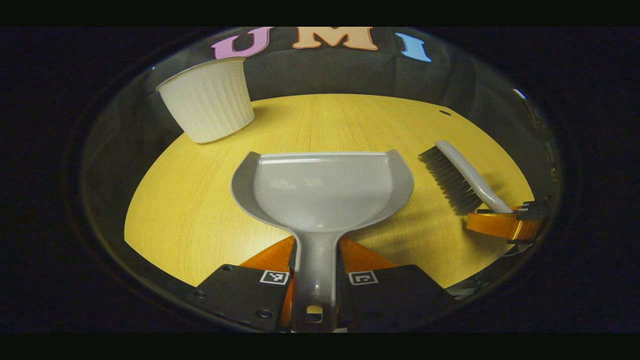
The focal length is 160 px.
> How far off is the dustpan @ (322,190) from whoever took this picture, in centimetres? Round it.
17 centimetres.
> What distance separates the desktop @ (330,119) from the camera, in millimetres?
289 millimetres.
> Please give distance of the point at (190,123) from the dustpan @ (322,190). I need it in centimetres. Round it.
28 centimetres.
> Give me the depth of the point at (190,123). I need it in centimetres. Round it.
20 centimetres.
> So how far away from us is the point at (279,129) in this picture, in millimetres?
274 millimetres.
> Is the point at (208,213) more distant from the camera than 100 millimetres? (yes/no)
Yes.
